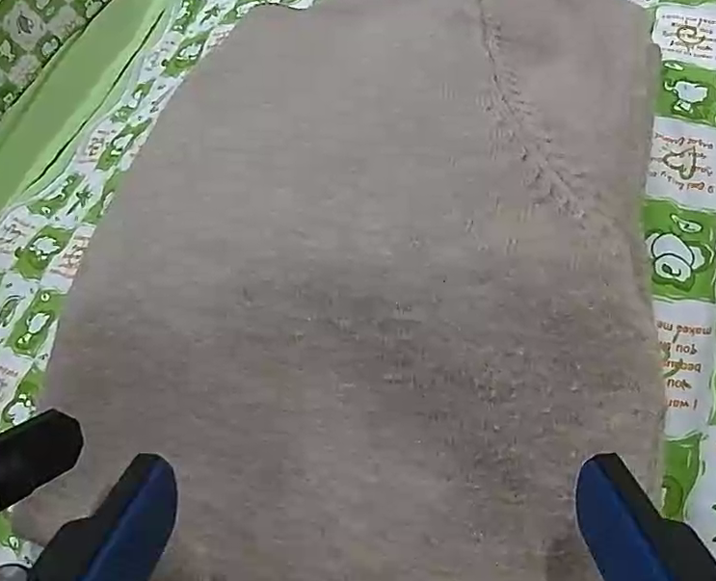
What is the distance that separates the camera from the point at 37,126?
48.0 centimetres

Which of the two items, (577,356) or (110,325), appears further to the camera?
(110,325)

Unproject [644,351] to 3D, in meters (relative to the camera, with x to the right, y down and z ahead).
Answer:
(0.072, 0.015, 0.138)

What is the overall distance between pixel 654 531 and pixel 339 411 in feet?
0.322

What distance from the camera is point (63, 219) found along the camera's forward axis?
36.3 centimetres

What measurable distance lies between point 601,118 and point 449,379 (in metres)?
0.107

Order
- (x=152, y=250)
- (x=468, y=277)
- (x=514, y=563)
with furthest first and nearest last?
1. (x=152, y=250)
2. (x=468, y=277)
3. (x=514, y=563)

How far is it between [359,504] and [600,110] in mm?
153

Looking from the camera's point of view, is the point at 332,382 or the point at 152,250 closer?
the point at 332,382

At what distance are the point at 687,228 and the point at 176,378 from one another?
7.57 inches

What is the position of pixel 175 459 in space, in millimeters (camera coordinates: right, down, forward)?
(-57, 53, 176)

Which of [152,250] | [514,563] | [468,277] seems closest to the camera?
[514,563]

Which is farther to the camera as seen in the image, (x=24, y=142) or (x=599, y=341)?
(x=24, y=142)

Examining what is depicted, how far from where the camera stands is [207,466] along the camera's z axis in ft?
0.561

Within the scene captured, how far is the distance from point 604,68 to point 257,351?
16.5cm

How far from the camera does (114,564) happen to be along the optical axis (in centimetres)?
8.1

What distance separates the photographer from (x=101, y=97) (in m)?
0.453

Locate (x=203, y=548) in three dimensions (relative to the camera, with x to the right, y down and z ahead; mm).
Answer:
(-47, 77, 162)

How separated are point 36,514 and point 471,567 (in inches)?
6.18

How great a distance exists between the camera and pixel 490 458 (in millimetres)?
145

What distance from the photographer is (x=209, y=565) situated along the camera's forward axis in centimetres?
16.0

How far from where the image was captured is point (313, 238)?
7.44 inches

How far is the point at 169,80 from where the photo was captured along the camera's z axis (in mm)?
418
